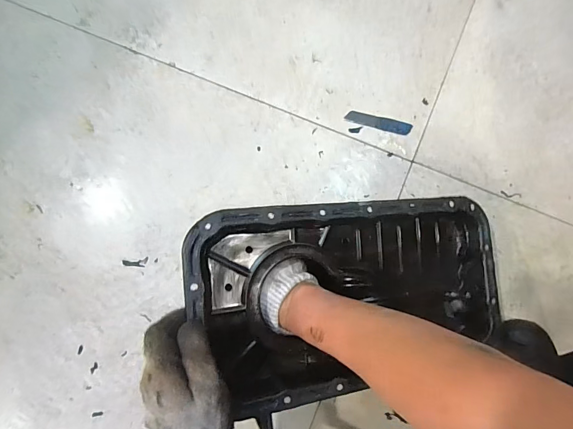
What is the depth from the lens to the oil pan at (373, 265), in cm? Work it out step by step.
Edge pixels: (183, 305), (499, 305)
Real size parallel to the image plane ~ 39.6 cm
Size in the image = 499 - 183 = 316 px
Focal length ~ 360 px
Distance from the camera = focal length * real size / size in the image = 360 * 39.6 / 316 = 45.1 cm
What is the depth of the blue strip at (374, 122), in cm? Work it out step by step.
Edge pixels: (344, 117), (411, 131)
Real size parallel to the image plane ~ 10.3 cm
Size in the image = sqrt((411 - 344)**2 + (131 - 117)**2) = 68 px
Distance from the camera = focal length * real size / size in the image = 360 * 10.3 / 68 = 54.5 cm
